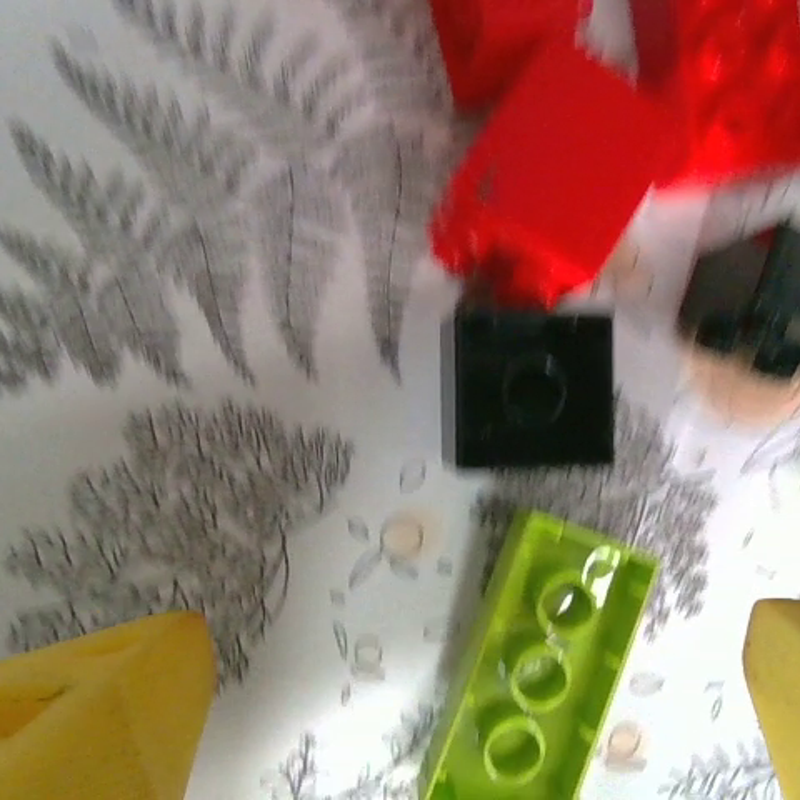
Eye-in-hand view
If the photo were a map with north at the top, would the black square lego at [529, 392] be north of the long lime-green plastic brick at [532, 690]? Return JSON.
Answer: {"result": "yes"}
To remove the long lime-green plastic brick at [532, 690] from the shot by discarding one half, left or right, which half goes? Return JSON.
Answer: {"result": "right"}
